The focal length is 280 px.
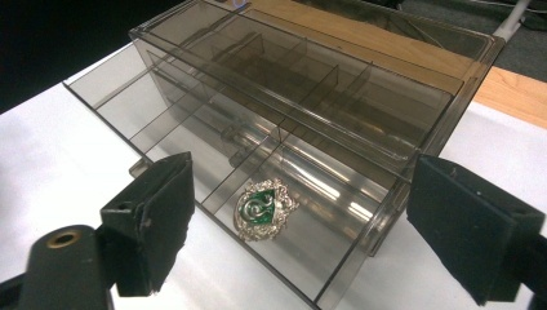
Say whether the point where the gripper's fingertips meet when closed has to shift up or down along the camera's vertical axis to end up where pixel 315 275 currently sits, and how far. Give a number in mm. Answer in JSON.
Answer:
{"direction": "down", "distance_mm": 78}

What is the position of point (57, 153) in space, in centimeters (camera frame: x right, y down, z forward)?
(-22.9, -0.3, 29.6)

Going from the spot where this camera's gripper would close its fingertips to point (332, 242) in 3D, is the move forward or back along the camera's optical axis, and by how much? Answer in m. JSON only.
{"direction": "forward", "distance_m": 0.100}

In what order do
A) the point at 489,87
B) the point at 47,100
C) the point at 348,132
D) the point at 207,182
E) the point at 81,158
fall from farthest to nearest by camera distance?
the point at 47,100 → the point at 489,87 → the point at 81,158 → the point at 207,182 → the point at 348,132

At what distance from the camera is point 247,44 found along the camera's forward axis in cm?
22.4

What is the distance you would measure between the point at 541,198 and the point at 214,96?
0.860 feet

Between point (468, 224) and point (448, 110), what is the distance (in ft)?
0.300

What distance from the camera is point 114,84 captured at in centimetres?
21.8

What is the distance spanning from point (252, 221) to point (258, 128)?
0.071 meters

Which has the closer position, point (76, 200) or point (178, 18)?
point (178, 18)

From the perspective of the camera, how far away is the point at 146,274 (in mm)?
66

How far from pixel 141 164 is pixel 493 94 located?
14.12 inches

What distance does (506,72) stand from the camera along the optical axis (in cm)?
32.3

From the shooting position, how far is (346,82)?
19.0 centimetres

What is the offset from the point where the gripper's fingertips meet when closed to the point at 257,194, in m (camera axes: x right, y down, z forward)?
(-0.017, 0.012, 0.036)

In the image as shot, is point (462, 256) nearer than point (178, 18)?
Yes

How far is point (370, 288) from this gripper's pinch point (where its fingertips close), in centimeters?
13.0

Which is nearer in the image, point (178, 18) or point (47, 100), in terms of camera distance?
point (178, 18)

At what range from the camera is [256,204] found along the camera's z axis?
5.70 inches

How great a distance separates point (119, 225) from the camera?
62mm

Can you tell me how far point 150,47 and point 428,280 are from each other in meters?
0.269

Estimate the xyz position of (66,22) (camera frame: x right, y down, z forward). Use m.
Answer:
(-0.386, -0.249, 0.520)

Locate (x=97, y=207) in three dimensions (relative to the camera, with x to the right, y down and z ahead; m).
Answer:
(-0.159, 0.047, 0.253)

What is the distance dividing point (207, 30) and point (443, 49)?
0.184m

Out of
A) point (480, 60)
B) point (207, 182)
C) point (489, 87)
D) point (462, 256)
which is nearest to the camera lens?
point (462, 256)

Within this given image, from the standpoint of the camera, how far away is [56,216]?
252mm

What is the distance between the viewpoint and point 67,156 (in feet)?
0.955
